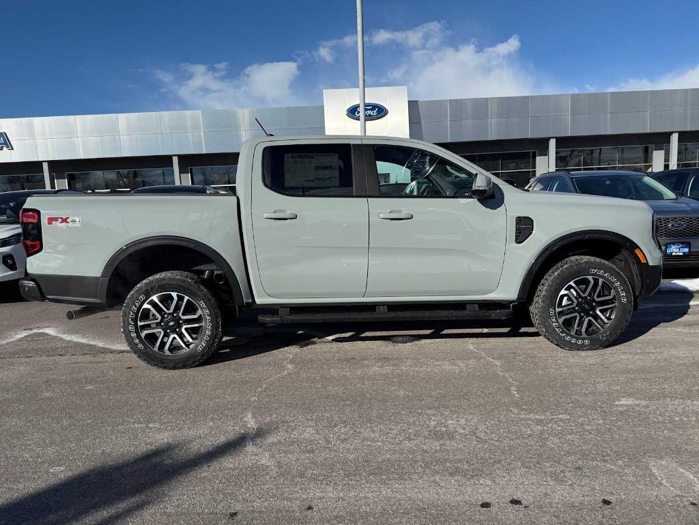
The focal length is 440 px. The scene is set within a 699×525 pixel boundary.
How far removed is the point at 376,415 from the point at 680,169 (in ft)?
30.5

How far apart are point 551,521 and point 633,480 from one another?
607mm

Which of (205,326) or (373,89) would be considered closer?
(205,326)

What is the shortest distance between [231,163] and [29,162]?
37.7 ft

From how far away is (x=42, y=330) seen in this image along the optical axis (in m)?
5.54

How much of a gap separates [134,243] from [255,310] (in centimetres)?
260

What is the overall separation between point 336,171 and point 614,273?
2.74 meters

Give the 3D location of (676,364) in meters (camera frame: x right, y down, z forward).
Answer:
(2.84, 0.88, 3.85)

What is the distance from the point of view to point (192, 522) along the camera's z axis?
2.13m

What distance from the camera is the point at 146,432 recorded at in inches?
118

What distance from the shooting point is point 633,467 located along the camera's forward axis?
95.9 inches

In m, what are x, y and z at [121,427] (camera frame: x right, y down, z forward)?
(-1.58, 1.14, 3.06)

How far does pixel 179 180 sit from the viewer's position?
2342 cm

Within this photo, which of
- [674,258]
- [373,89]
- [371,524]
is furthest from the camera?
[373,89]

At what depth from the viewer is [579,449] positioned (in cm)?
262

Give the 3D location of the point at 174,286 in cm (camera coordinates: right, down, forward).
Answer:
(-157, 22, 398)

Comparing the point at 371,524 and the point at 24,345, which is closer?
the point at 371,524

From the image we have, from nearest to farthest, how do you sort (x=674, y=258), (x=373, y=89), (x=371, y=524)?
(x=371, y=524) < (x=674, y=258) < (x=373, y=89)

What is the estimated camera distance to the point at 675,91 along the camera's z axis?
21.8 metres

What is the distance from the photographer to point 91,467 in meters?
2.60

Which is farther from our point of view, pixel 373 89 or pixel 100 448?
pixel 373 89

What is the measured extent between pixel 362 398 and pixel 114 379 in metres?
2.23

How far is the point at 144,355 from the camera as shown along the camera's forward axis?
4.00m
